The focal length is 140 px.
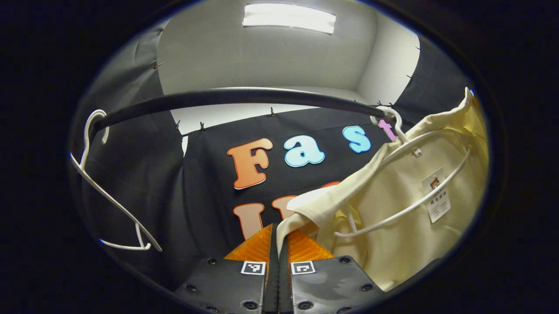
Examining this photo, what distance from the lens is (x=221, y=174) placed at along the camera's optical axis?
28.69 inches

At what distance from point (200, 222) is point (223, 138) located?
1.968 ft

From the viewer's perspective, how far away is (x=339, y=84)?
6.722 feet

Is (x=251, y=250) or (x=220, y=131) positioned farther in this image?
(x=220, y=131)

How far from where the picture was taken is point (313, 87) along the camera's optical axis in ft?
6.57

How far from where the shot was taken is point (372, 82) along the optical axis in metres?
1.68

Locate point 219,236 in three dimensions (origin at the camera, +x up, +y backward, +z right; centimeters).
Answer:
(-43.1, -54.0, -29.0)

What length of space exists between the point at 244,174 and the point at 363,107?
652mm

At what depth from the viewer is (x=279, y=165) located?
730mm

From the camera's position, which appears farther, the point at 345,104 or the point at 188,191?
the point at 188,191

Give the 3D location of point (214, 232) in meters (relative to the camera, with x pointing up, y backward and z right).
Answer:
(-0.409, -0.548, -0.316)

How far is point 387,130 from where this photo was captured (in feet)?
2.10

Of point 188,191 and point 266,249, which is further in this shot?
point 188,191

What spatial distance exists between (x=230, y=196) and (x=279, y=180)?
0.890 feet

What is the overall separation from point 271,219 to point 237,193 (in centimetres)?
22.3

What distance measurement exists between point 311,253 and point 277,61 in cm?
225.9

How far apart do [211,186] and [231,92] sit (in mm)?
702

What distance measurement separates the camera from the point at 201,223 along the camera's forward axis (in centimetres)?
55.1

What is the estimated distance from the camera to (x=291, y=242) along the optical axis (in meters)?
0.10

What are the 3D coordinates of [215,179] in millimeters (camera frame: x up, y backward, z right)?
(-128, -713, -355)

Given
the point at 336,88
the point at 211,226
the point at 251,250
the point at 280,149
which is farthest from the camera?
the point at 336,88

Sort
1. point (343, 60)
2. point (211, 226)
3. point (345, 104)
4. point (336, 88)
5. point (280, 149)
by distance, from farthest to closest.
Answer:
point (336, 88)
point (343, 60)
point (280, 149)
point (211, 226)
point (345, 104)

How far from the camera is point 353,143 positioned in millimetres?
704
